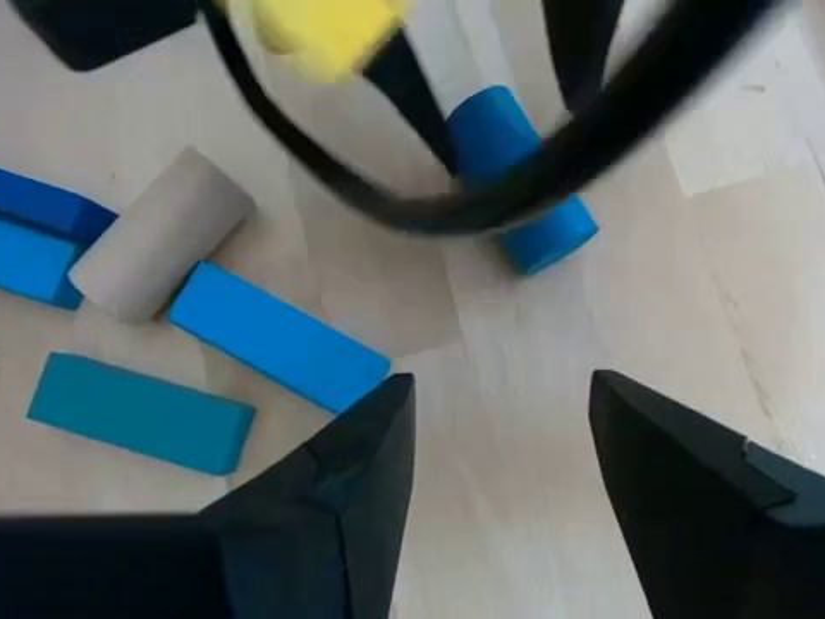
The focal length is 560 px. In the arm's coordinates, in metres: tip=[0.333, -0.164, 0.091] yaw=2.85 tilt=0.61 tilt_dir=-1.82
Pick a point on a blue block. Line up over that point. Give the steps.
Blue block: at (241, 318)
Where the gripper would land: (480, 426)
Error right in the image ≈ -0.084 m
Error up in the image ≈ 0.036 m
Image right, in the arm's axes = (cos(yaw), sin(yaw)) = (cos(2.85), sin(2.85)) = (-0.958, 0.287)
Image up, in the arm's axes = (-sin(yaw), cos(yaw)) = (-0.287, -0.958)
Move = error right × image right + error up × image up = -0.084 × (-0.958, 0.287) + 0.036 × (-0.287, -0.958) = (0.070, -0.059) m
New position = tip + move = (0.333, -0.164) + (0.070, -0.059) = (0.403, -0.223) m
Distance to move = √(0.070² + (-0.059)²) = 0.092 m
Already lined up (within 0.02 m)? 0.092 ≥ 0.02, so no
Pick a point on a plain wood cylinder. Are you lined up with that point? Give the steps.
Plain wood cylinder: at (195, 205)
Where the gripper would land: (480, 426)
Error right in the image ≈ -0.098 m
Error up in the image ≈ 0.073 m
Image right, in the arm's axes = (cos(yaw), sin(yaw)) = (cos(2.85), sin(2.85)) = (-0.958, 0.287)
Image up, in the arm's axes = (-sin(yaw), cos(yaw)) = (-0.287, -0.958)
Move = error right × image right + error up × image up = -0.098 × (-0.958, 0.287) + 0.073 × (-0.287, -0.958) = (0.073, -0.098) m
New position = tip + move = (0.333, -0.164) + (0.073, -0.098) = (0.406, -0.262) m
Distance to move = √(0.073² + (-0.098)²) = 0.122 m
Lined up (within 0.02 m)? 0.122 ≥ 0.02, so no
